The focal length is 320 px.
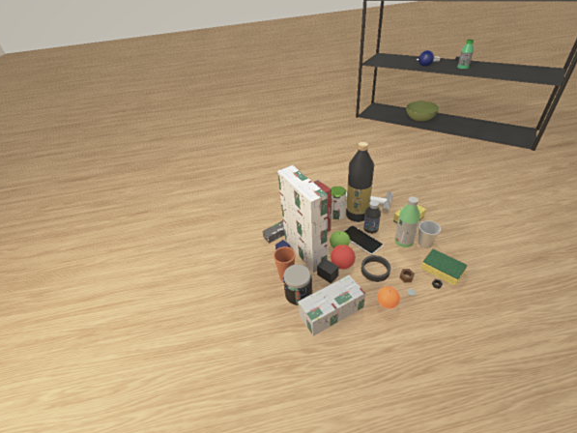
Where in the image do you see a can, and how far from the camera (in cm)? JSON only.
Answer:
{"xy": [338, 202], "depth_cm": 119.9}

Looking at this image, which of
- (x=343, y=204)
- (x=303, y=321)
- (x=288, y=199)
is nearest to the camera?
(x=303, y=321)

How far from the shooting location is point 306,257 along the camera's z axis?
1068 mm

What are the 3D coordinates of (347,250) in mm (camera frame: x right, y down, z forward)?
(191, 110, 1038)

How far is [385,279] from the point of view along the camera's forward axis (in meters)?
1.028

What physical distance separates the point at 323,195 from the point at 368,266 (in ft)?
1.112

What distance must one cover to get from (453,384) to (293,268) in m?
0.493

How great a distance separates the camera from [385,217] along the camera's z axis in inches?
49.19

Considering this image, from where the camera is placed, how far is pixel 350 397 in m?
0.780

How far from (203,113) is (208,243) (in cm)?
126.8

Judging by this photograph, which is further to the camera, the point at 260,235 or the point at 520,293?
the point at 260,235

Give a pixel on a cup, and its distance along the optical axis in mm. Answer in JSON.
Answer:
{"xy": [283, 256], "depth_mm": 1041}

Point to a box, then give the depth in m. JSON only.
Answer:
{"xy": [331, 304], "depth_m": 0.892}

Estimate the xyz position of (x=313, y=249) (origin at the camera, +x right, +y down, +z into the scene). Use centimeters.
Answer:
(7.9, 10.4, 100.1)

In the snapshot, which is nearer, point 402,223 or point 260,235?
point 402,223

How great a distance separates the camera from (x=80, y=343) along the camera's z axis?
3.078 ft

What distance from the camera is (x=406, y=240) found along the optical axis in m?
1.104

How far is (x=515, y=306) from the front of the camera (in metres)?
0.928

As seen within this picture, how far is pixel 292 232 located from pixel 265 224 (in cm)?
20.3

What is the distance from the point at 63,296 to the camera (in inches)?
42.30
